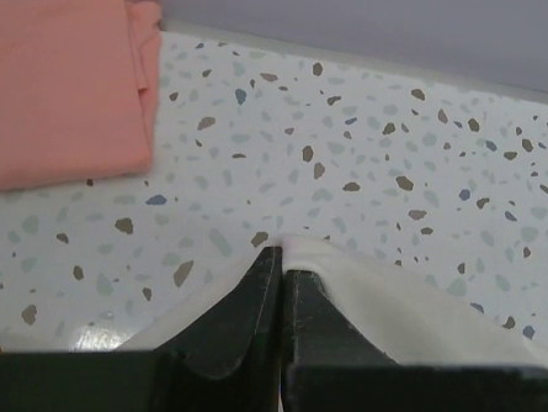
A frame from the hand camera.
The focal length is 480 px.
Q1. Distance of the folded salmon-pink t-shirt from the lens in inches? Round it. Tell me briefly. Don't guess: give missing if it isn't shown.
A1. Close to 19 in.

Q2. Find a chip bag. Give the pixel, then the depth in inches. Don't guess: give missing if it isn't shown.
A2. missing

